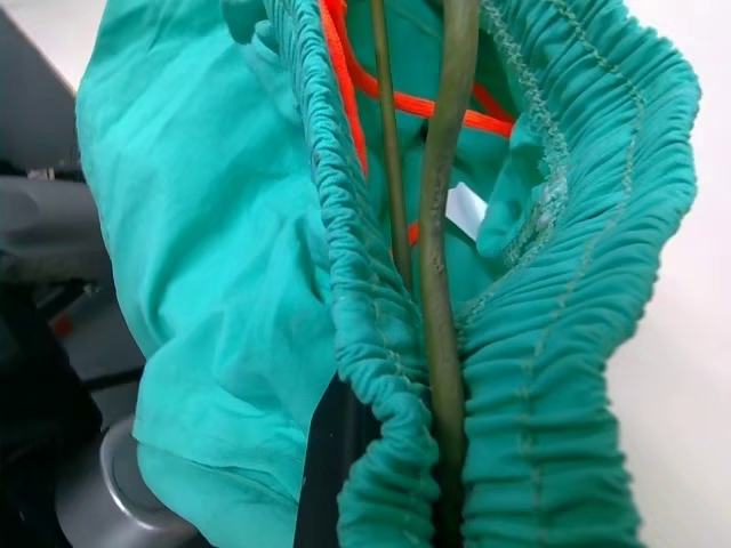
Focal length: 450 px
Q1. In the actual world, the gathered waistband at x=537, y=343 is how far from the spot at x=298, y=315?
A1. approx. 6.3 centimeters

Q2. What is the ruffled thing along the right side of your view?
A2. It is the gathered elastic waistband of a teal garment.

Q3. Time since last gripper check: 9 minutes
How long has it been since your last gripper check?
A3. It has been 9 minutes since my last gripper check.

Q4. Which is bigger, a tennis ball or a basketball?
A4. A basketball

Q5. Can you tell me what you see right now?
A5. I see a teal garment with a gathered elastic waistband held open, with an orange cord inside it and two olive-brown rods running across the opening.

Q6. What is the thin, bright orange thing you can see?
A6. A cord, probably a drawstring

